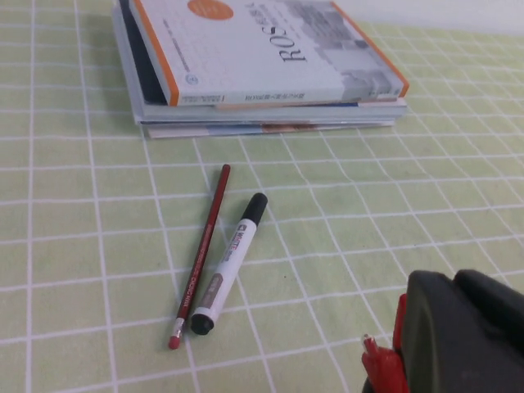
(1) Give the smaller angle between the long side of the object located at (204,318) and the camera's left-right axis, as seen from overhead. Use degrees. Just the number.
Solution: 73
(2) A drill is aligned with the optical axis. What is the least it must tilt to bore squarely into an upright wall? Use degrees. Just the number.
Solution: 42
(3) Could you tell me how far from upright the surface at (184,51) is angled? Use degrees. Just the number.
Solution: 89
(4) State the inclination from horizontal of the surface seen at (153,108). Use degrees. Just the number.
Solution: 81
